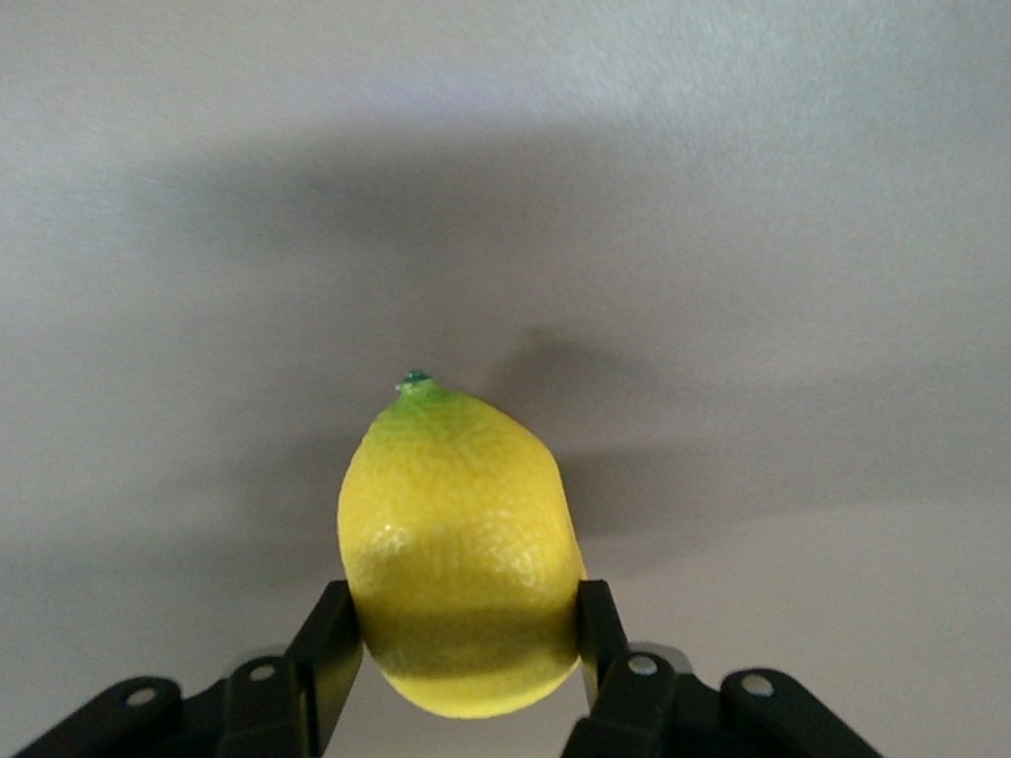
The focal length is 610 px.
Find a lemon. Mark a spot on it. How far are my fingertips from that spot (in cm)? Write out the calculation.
Where the fingertips would meet: at (469, 603), depth: about 16.4 cm
Lemon: at (462, 556), depth: about 13.6 cm
Forward = object depth - fingertip depth = 13.6 - 16.4 = -2.8 cm
Right of the fingertips: about 0.0 cm
Down from the fingertips: about -2.1 cm
Total distance = sqrt(forward^2 + right^2 + down^2) = sqrt((-2.8)^2 + 0.0^2 + (-2.1)^2) = 3.5 cm
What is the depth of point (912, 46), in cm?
15.1
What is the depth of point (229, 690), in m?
0.107
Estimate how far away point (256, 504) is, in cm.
22.5
